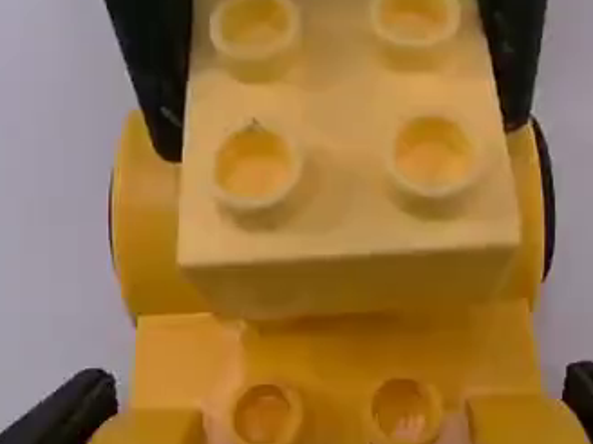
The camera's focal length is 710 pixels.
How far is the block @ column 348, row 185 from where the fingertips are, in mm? 41
